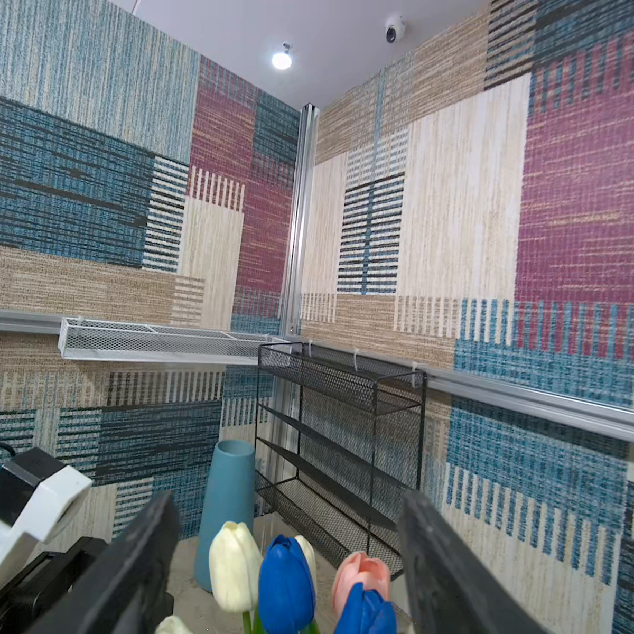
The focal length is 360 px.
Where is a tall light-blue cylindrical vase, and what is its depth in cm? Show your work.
Location: (228, 503)
Endpoints: (202, 512), (253, 519)
Span in the image = √((253 − 202)² + (519 − 512)²) = 51 px
True span ≈ 8.7 cm
Distance from the camera = focal length × true span / span in the image = 360 × 8.7 / 51 = 61.4 cm
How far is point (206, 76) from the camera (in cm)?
75.1
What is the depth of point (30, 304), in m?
0.605
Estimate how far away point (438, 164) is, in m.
0.611
